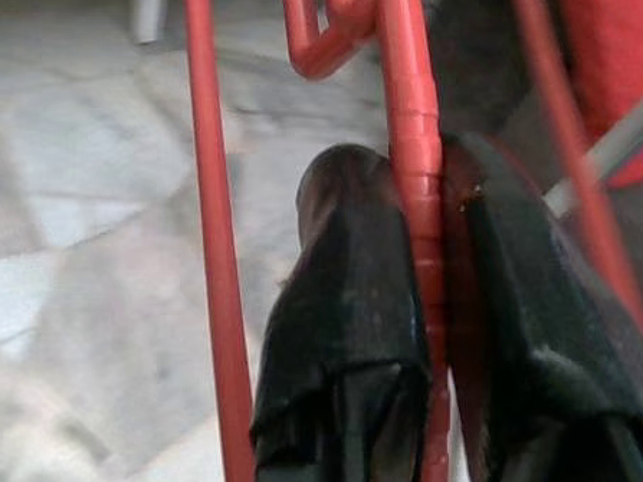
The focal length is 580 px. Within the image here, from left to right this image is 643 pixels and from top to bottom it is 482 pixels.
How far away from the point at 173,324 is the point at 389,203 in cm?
78.4

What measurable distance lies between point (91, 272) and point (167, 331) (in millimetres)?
138

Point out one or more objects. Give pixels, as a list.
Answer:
- red hanger [410, 71]

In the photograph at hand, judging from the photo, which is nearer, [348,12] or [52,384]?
[348,12]

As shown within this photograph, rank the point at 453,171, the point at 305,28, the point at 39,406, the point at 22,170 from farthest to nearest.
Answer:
the point at 22,170, the point at 39,406, the point at 305,28, the point at 453,171

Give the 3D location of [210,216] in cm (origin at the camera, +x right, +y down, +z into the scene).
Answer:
(-2.2, -0.5, 11.6)

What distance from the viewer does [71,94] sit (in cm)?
98.2

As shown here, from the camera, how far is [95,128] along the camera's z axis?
96.0 cm

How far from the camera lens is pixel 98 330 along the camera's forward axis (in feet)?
2.550

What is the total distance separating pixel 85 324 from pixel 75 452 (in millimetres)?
163

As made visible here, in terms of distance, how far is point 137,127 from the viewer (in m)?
0.994

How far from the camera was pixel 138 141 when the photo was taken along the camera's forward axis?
0.976 m

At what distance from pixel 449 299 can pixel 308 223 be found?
0.072 ft

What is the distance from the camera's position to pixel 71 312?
0.777 meters

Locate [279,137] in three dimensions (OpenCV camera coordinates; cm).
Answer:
(-8.2, -20.2, 111.1)

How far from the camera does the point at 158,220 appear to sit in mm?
903

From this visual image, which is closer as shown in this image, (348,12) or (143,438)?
(348,12)

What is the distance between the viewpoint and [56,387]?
718mm
